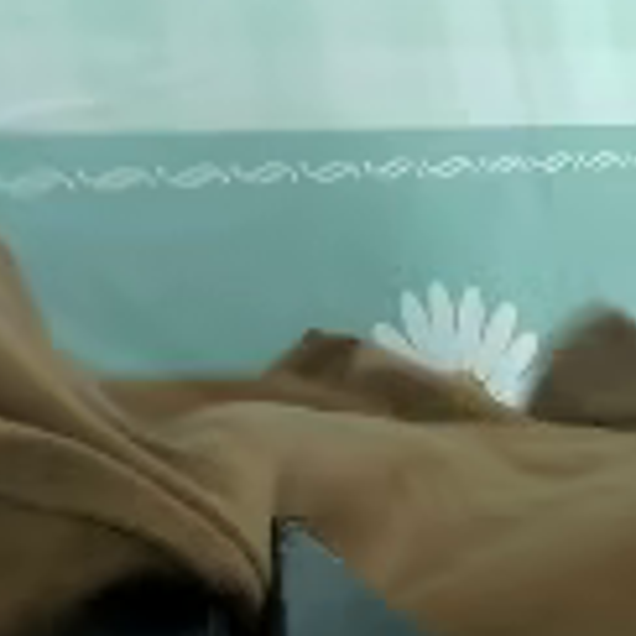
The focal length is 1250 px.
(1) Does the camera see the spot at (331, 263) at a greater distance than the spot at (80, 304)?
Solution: Yes
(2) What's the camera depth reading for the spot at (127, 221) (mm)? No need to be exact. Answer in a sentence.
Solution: Looking through the camera, the spot at (127, 221) is about 471 mm away.
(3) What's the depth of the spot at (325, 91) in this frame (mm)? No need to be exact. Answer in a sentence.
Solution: In this image, the depth of the spot at (325, 91) is roughly 542 mm.
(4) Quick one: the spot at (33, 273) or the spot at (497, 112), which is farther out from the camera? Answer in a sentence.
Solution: When the spot at (497, 112) and the spot at (33, 273) are compared by camera distance, the farther is the spot at (497, 112).
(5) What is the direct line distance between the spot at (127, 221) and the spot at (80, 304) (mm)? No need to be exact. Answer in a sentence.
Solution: The Euclidean distance from the spot at (127, 221) to the spot at (80, 304) measures 40 mm.
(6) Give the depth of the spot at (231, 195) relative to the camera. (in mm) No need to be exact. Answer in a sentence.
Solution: The camera sees the spot at (231, 195) at a depth of 502 mm.
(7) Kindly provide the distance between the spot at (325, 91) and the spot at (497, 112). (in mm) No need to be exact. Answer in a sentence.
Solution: Between the spot at (325, 91) and the spot at (497, 112), the distance is 101 mm.
